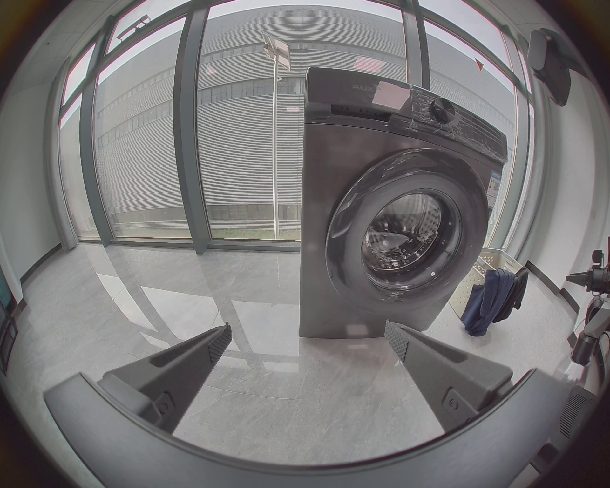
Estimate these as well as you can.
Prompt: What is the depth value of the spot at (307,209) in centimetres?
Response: The estimated depth of the spot at (307,209) from the camera is 36.3 centimeters.

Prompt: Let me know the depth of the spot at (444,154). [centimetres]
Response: The depth of the spot at (444,154) is 27.5 centimeters.

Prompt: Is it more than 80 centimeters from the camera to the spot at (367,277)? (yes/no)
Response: No.

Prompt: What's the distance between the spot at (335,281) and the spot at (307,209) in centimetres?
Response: Measured point to point, the spot at (335,281) and the spot at (307,209) are 19.4 centimeters apart.

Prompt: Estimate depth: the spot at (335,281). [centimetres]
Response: From the look of it, the spot at (335,281) is 41.4 centimeters from the camera.

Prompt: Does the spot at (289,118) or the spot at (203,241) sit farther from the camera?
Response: Looking at the spot at (289,118) and the spot at (203,241), the one further back is the spot at (203,241).

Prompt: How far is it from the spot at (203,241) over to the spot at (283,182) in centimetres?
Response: Measured point to point, the spot at (203,241) and the spot at (283,182) are 76.0 centimeters apart.

